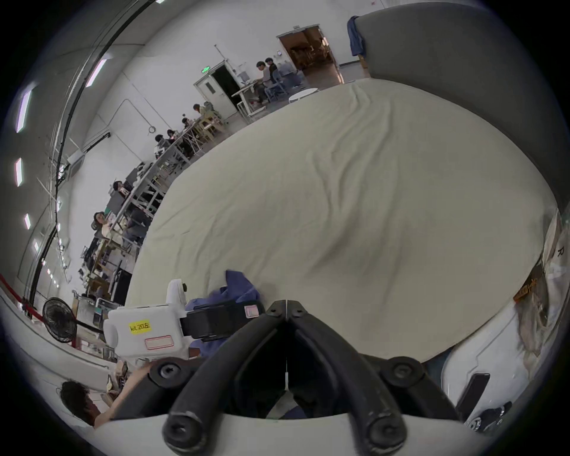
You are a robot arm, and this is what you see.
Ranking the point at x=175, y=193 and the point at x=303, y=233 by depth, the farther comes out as the point at x=175, y=193.
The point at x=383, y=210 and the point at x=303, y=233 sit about 6.9 in from each other.
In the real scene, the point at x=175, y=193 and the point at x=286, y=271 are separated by 45.9 in, point to point.
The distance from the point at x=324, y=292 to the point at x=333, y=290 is 0.7 in.
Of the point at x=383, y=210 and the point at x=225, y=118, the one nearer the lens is the point at x=383, y=210.
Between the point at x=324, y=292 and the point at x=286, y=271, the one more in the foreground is the point at x=324, y=292.
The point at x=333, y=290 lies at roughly 10.5 in from the camera.
